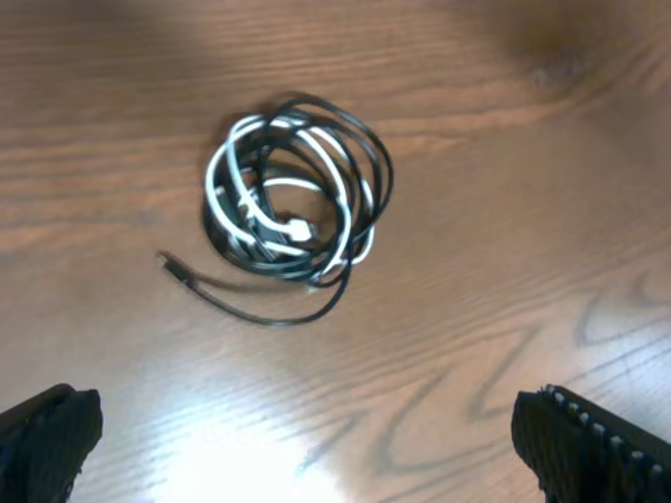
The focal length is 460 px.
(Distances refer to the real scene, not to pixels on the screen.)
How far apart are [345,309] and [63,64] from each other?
0.253 metres

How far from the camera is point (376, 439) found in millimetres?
354

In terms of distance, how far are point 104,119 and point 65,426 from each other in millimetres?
259

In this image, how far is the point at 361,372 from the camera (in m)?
0.351

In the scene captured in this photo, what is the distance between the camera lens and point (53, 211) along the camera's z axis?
0.886 feet

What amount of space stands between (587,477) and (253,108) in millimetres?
306

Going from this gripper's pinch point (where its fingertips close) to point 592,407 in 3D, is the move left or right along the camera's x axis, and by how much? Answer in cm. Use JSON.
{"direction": "right", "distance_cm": 5.1}

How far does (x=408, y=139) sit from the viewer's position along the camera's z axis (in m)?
0.382

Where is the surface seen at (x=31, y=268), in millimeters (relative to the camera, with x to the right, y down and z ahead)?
(-184, 11, 263)

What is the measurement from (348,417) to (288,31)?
296 mm

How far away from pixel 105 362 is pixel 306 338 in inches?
5.36

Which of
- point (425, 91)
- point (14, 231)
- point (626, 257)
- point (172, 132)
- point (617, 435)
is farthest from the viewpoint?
point (626, 257)

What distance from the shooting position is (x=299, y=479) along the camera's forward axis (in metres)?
0.326

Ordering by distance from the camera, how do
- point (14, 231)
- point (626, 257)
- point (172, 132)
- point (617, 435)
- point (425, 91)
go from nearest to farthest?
point (617, 435)
point (14, 231)
point (172, 132)
point (425, 91)
point (626, 257)

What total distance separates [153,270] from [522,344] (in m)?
0.324

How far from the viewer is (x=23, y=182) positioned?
26.4 cm

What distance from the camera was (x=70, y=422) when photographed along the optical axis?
0.260ft

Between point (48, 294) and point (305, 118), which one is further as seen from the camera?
point (305, 118)

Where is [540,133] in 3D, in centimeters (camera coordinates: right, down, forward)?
(19.5, -11.3, 44.4)

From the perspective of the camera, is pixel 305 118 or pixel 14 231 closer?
pixel 14 231

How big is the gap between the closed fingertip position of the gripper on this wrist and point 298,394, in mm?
246

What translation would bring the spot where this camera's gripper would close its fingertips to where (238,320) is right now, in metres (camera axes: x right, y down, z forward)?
(-0.062, 0.014, 0.219)

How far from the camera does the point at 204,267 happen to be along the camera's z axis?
1.005 feet

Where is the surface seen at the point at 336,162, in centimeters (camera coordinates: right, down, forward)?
(0.0, -6.8, 35.0)

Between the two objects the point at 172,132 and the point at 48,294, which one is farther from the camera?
the point at 172,132

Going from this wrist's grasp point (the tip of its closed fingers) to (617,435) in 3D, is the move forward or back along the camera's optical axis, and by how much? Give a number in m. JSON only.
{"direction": "back", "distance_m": 0.022}

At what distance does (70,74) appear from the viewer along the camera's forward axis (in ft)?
0.912
